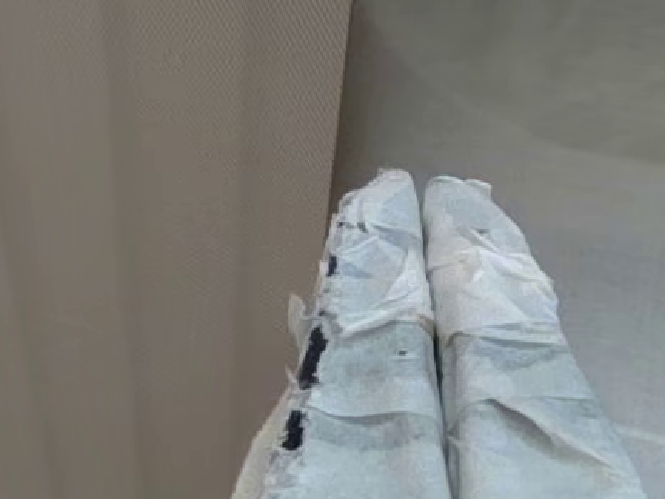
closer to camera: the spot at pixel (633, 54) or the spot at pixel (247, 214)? the spot at pixel (247, 214)
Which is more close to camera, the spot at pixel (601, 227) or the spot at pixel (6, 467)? the spot at pixel (601, 227)
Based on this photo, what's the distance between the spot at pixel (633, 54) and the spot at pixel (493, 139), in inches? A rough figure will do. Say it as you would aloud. five inches
